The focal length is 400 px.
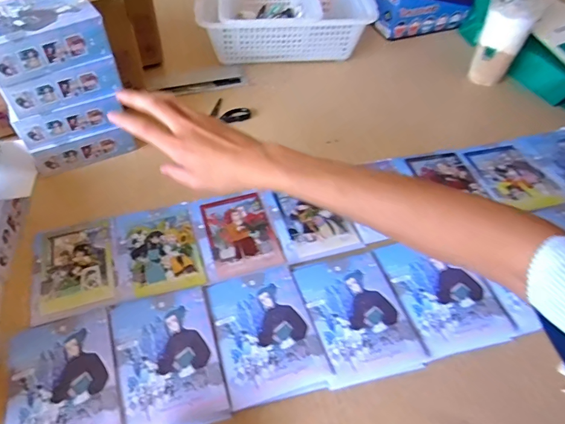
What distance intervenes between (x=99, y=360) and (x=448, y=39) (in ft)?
2.931

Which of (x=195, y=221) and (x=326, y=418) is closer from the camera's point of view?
(x=326, y=418)

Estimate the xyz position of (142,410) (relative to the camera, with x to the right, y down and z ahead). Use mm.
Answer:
(-142, 200, 398)

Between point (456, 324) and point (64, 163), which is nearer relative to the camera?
point (456, 324)

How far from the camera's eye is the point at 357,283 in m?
0.495

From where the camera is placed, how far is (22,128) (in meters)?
0.536

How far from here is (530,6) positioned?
672 millimetres

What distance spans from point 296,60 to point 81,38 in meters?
0.430

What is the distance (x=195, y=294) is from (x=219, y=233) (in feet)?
0.334

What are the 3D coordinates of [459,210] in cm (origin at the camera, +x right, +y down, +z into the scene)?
(14.8, -0.1, 35.1)

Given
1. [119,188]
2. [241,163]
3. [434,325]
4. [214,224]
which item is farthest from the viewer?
[119,188]

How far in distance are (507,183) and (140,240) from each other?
53.9cm

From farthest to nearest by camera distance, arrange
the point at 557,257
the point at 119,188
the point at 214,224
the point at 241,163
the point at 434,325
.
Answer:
the point at 119,188 > the point at 214,224 > the point at 434,325 > the point at 241,163 > the point at 557,257

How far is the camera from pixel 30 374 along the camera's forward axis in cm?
41.4

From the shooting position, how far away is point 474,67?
0.762 m

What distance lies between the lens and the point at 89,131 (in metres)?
0.591

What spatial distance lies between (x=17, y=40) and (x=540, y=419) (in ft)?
2.339

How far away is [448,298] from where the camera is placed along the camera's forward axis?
1.588 ft

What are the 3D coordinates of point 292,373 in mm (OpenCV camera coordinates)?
(9, 169, 427)

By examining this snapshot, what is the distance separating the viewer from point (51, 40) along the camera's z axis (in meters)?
0.475

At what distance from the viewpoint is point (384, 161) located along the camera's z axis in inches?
25.51

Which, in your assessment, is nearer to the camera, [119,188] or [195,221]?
[195,221]

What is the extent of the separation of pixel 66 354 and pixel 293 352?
0.248 m
